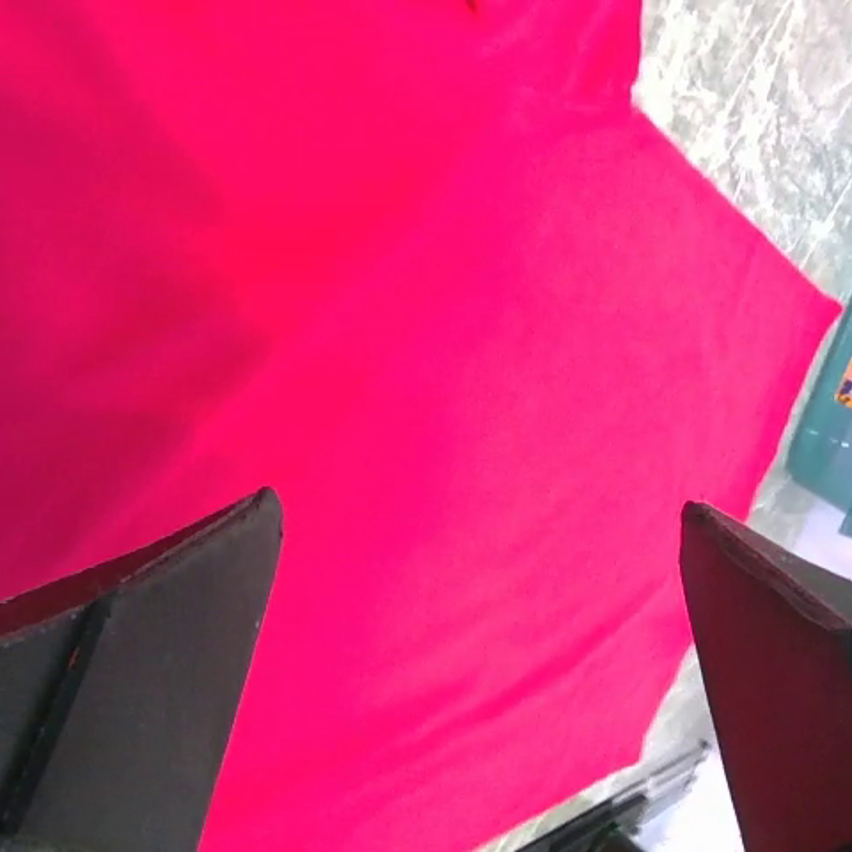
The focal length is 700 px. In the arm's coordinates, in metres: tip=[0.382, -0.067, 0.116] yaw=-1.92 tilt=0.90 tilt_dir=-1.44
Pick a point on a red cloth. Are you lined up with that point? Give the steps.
Red cloth: at (375, 261)
Spot straight below the gripper: (231, 374)
Gap right in the picture ≈ 0.055 m
Gap up in the picture ≈ 0.024 m
Picture right, in the arm's axes = (cos(yaw), sin(yaw)) = (cos(-1.92), sin(-1.92)) = (-0.342, -0.940)
Picture up, in the arm's axes = (-sin(yaw), cos(yaw)) = (0.940, -0.342)
Move = gap right × picture right + gap up × picture up = 0.055 × (-0.342, -0.940) + 0.024 × (0.940, -0.342) = (0.004, -0.060) m
Goal = tip + move = (0.382, -0.067) + (0.004, -0.060) = (0.386, -0.127) m
Distance to move = √(0.004² + (-0.060)²) = 0.060 m
Lined up (within 0.02 m)? 0.060 ≥ 0.02, so no
